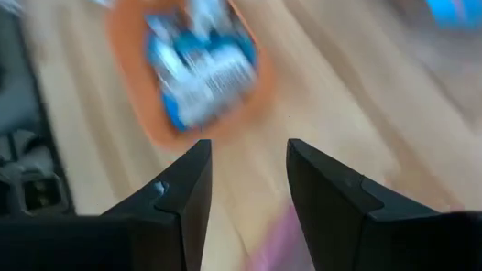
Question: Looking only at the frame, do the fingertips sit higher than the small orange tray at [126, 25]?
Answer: No

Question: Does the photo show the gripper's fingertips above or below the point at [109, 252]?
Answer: Above

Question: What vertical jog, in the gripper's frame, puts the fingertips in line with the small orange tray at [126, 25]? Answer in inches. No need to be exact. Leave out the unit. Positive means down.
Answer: -1

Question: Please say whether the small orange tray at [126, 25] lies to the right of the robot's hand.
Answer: No

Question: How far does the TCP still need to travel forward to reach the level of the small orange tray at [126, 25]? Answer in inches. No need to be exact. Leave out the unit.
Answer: 7

